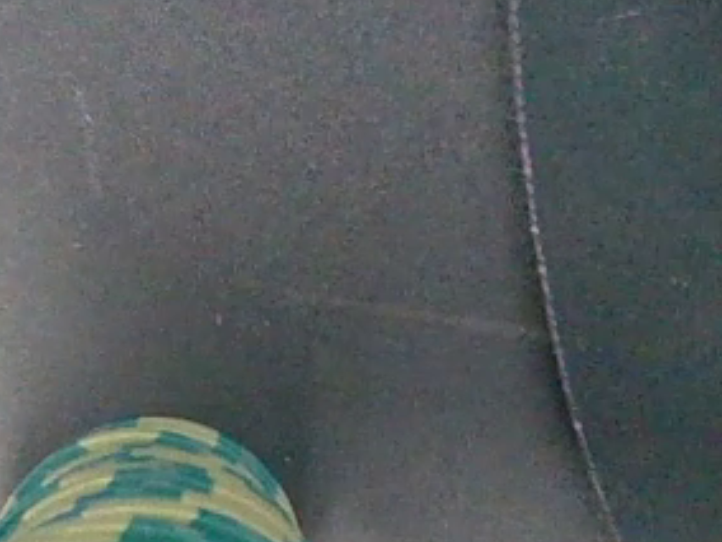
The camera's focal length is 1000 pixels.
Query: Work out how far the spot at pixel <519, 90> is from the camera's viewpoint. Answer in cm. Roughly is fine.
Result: The estimated depth of the spot at pixel <519, 90> from the camera is 13 centimetres.
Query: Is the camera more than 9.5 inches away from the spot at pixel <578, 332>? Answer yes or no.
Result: no
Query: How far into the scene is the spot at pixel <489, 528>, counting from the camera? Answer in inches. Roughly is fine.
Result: From the lens, the spot at pixel <489, 528> is about 5 inches away.
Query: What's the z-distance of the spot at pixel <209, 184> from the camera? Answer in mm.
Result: Relative to the camera, the spot at pixel <209, 184> sits at a depth of 127 millimetres.
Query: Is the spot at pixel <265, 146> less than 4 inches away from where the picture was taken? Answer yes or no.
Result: no
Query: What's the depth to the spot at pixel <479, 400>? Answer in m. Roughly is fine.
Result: From where the picture was taken, the spot at pixel <479, 400> is about 0.13 metres away.
